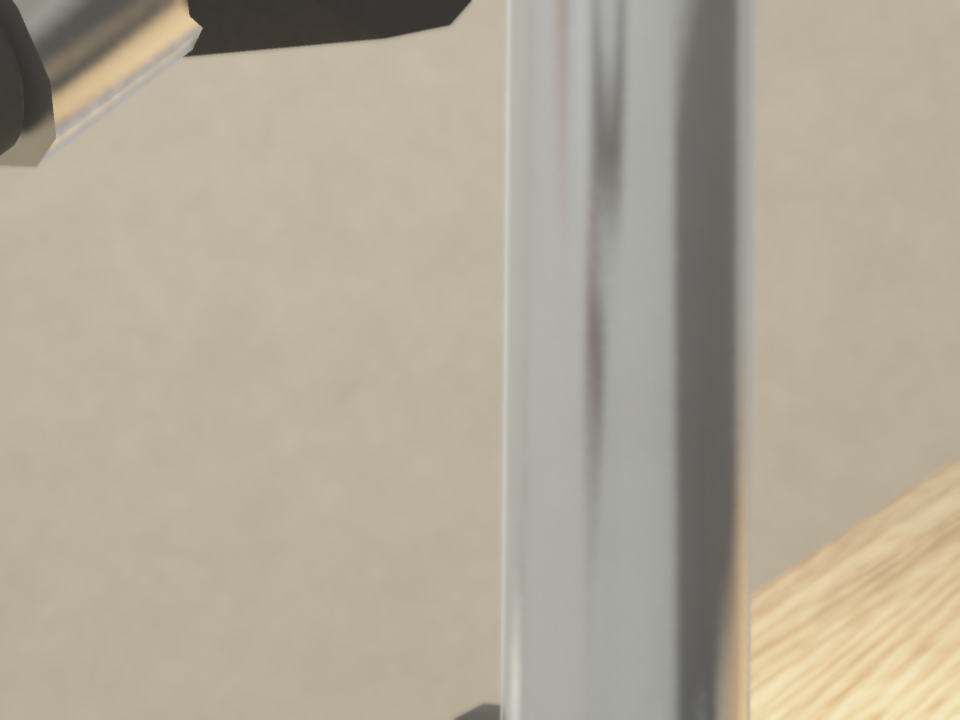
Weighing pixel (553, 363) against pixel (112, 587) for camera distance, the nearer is pixel (553, 363).
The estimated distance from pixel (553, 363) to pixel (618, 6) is 0.10 m.
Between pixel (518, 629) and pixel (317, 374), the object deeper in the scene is pixel (317, 374).
